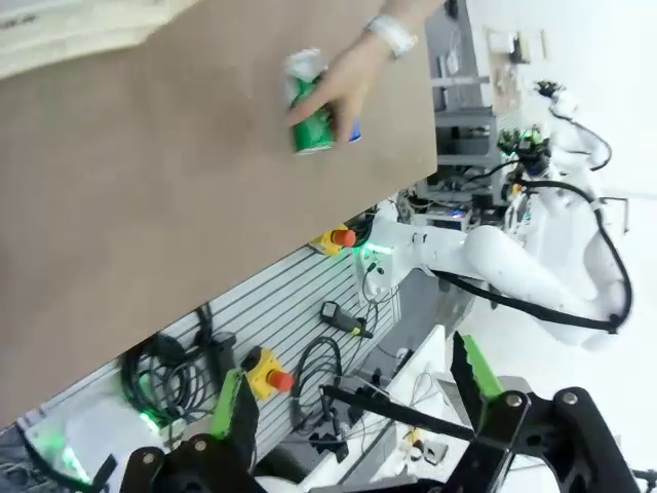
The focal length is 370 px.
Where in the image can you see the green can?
(308, 121)

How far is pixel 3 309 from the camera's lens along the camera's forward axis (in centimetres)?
24.2

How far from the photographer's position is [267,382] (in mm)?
671

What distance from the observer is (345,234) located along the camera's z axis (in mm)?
783

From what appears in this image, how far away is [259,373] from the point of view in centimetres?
66.4
